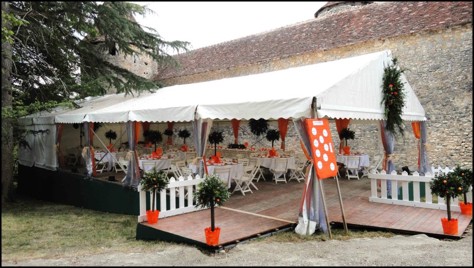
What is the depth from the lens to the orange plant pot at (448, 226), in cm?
425.4
